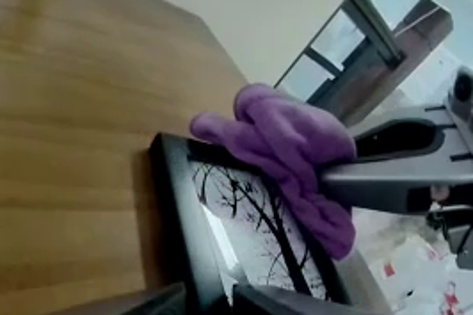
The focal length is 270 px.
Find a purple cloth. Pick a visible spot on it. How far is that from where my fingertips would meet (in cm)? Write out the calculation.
Where the fingertips would meet: at (220, 279), depth ≈ 11.0 cm
Purple cloth: at (278, 134), depth ≈ 15.9 cm
Ahead = object depth − fingertip depth = 15.9 − 11.0 = 4.9 cm
Right of the fingertips ≈ 3.9 cm
Down from the fingertips ≈ -6.7 cm
Distance = √(ahead² + right² + down²) = √(4.9² + 3.9² + (-6.7)²) = 9.2 cm
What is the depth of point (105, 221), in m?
0.116
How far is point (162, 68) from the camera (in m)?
0.248
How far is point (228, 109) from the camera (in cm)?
26.7
